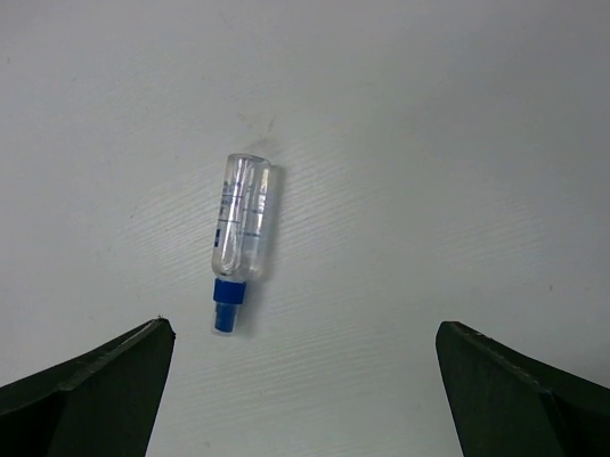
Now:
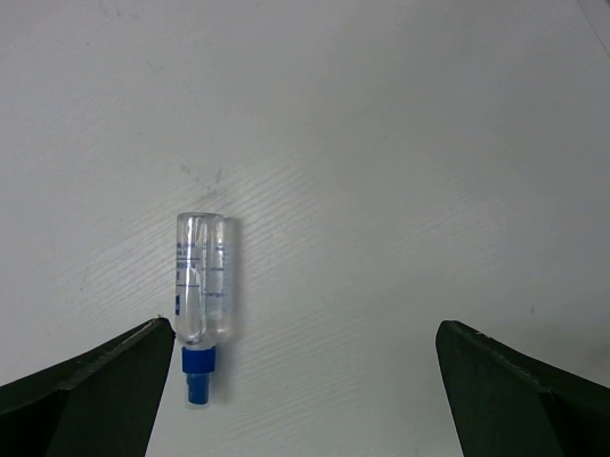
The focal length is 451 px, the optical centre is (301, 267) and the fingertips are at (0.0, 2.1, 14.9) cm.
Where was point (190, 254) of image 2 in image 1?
[236, 192]
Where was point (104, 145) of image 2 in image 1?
[169, 86]
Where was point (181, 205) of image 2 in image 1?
[233, 149]
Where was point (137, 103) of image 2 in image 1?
[205, 49]
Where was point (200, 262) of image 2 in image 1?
[243, 202]
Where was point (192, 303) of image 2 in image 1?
[231, 237]
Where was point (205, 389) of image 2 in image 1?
[231, 319]
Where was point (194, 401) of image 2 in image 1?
[220, 328]
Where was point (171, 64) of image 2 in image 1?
[241, 16]
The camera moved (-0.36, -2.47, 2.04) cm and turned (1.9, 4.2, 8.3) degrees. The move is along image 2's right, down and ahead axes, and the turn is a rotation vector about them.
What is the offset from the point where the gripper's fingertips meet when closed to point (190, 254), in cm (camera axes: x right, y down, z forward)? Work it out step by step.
In image 1: (236, 192)
Lens distortion: small
Without the rotation = (236, 192) rotated by (-1.9, -4.2, -8.3) degrees = (193, 219)
Parallax in y = 219 − 254 = -35 px
Pixels from centre = 219 − 267 = -48 px
Depth = (focal length × move down − pixels from centre × move ahead) / parallax = (451 × (-2.47) − (-48) × 2.04) / (-35) = (-1113.97 − (-97.92)) / (-35) = -1016.05 / (-35) = 29.0 cm
Right of the camera = (x − centre x) × depth / focal length = (190 − 301) × 29.0 / 451 = -7.1 cm
Down from the camera = (y − centre y) × depth / focal length = (254 − 267) × 29.0 / 451 = -0.8 cm
Offset = (right, down, depth) − fingertips = (-7.1, -0.8, 29.0) − (0.0, 2.1, 14.9) = (-7.1, -2.9, 14.1) cm
Between the fingers? no
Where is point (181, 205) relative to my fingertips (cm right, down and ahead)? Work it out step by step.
In image 1: (233, 149)
Lens distortion: small
Without the rotation = (233, 149) rotated by (-1.9, -4.2, -8.3) degrees = (184, 177)
Parallax in y = 177 − 205 = -28 px
Pixels from centre = 177 − 267 = -90 px
Depth = (focal length × move down − pixels from centre × move ahead) / parallax = (451 × (-2.47) − (-90) × 2.04) / (-28) = (-1113.97 − (-183.6)) / (-28) = -930.37 / (-28) = 33.2 cm
Right of the camera = (x − centre x) × depth / focal length = (181 − 301) × 33.2 / 451 = -8.8 cm
Down from the camera = (y − centre y) × depth / focal length = (205 − 267) × 33.2 / 451 = -4.6 cm
Offset = (right, down, depth) − fingertips = (-8.8, -4.6, 33.2) − (0.0, 2.1, 14.9) = (-8.8, -6.7, 18.3) cm
Between the fingers? no
